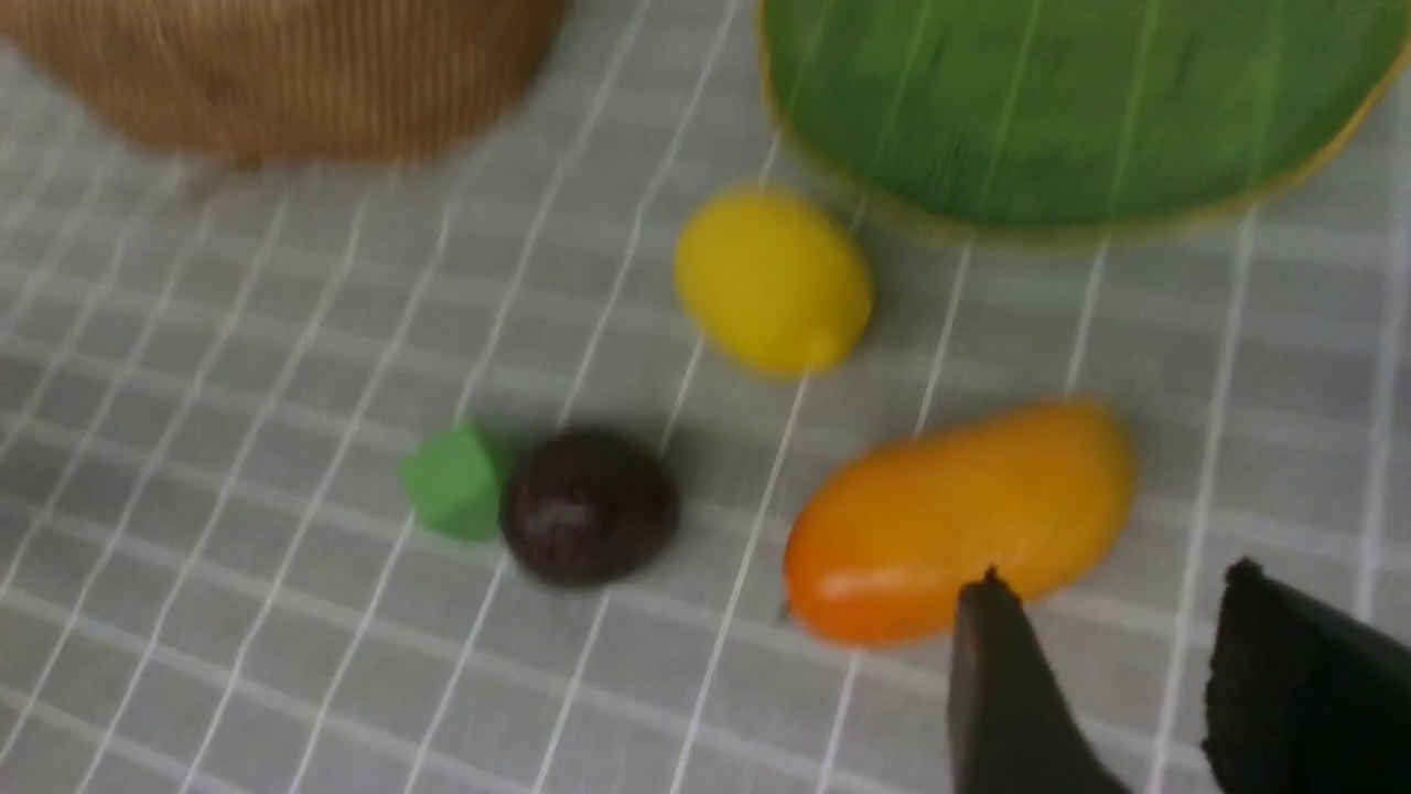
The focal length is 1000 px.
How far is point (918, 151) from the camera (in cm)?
42.3
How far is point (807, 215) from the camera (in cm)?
36.3
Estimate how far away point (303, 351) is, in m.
0.470
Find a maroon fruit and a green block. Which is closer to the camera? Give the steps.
Maroon fruit: at (590, 503), depth: about 33.3 cm
Green block: at (458, 467), depth: about 38.0 cm
Comparison: 33.3 < 38.0
Answer: maroon fruit
